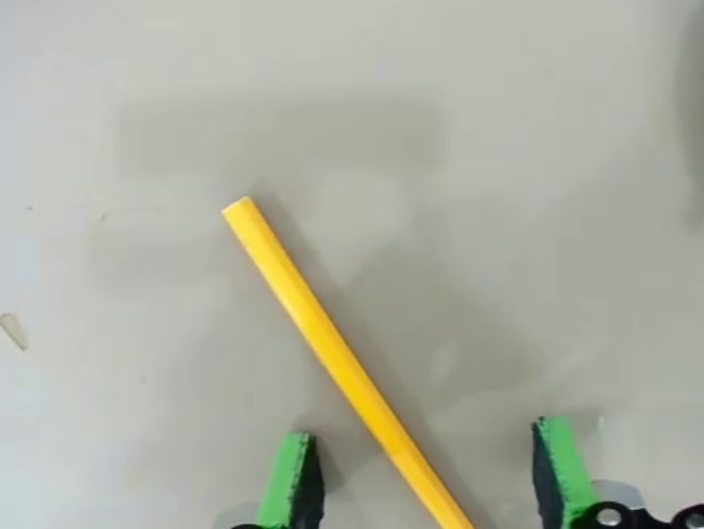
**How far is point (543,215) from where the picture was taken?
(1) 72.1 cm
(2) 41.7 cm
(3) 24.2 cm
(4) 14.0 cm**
4

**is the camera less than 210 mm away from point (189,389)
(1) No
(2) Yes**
2

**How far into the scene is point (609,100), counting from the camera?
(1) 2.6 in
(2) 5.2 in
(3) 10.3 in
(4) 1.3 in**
2

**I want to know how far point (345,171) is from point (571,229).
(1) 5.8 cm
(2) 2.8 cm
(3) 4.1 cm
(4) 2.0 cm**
1

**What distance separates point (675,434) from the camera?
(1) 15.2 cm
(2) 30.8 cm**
1

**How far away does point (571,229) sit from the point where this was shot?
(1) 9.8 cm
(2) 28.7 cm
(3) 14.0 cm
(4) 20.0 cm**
3

